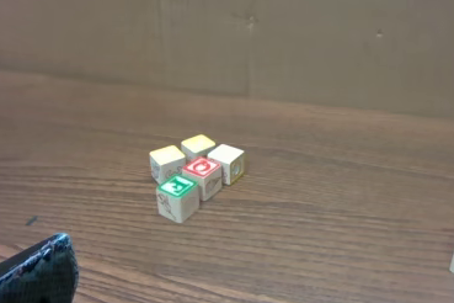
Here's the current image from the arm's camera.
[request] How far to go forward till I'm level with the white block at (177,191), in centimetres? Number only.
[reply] 24
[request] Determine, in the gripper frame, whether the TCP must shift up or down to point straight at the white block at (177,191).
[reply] down
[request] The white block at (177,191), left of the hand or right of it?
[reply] left
